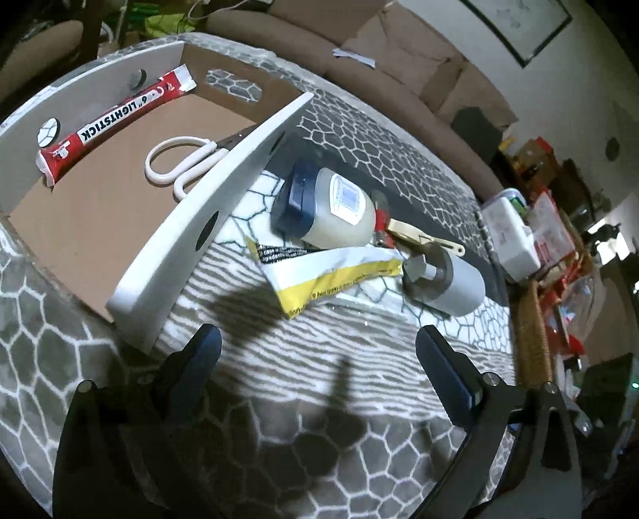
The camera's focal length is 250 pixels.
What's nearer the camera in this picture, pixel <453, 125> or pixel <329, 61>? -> Pixel <329, 61>.
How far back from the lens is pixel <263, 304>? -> 15.4 cm.
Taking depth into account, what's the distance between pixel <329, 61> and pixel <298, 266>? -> 103.5 cm.
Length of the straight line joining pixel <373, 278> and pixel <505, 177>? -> 170.5 cm.
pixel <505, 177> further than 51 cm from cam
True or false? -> True.
